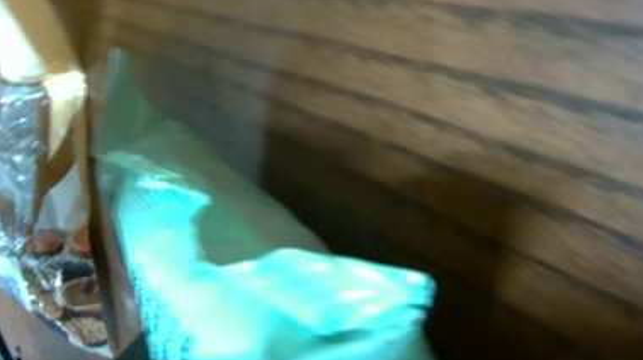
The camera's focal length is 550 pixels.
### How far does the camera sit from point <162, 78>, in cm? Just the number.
13.6

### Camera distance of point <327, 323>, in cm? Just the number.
7.3

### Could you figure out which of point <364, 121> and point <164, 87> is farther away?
point <164, 87>

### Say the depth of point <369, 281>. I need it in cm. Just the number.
7.4

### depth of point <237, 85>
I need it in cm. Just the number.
11.3

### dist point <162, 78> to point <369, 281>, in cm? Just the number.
8.7

